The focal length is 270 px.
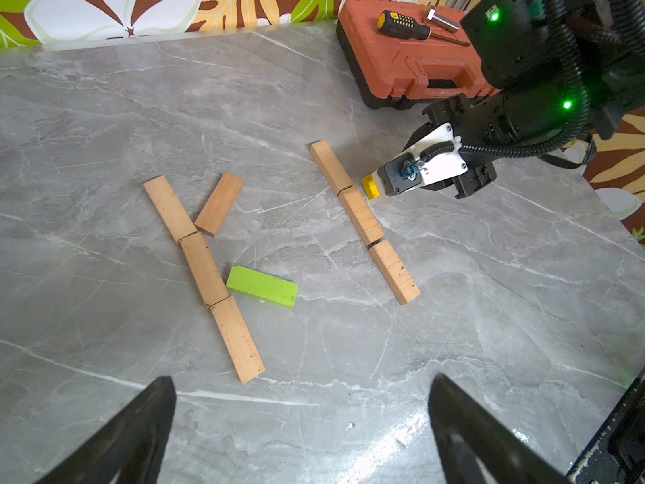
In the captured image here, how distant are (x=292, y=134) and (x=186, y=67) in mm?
180

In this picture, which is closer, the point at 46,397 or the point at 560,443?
the point at 46,397

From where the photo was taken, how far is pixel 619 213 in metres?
0.579

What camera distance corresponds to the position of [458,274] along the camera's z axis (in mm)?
390

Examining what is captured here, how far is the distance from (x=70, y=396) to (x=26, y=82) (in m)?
0.346

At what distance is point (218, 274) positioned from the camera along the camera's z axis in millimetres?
276

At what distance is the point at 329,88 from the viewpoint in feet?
1.479

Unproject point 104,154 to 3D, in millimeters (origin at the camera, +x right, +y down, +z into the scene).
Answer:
(-256, -96, 296)

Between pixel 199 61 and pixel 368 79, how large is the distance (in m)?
0.260

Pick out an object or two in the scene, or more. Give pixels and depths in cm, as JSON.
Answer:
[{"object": "slanted plank", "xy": [218, 204], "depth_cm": 30.5}, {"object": "green block", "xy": [262, 287], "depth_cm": 28.7}]

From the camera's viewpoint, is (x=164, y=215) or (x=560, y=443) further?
(x=560, y=443)

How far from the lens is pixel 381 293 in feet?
1.129

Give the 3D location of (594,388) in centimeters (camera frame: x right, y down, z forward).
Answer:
(35.4, 18.0, 39.0)

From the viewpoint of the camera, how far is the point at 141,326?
25.0 centimetres

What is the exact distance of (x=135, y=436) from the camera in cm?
7.1

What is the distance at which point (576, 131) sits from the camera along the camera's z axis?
22.7 cm

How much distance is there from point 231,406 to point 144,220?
0.670 feet

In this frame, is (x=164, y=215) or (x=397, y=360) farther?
(x=397, y=360)
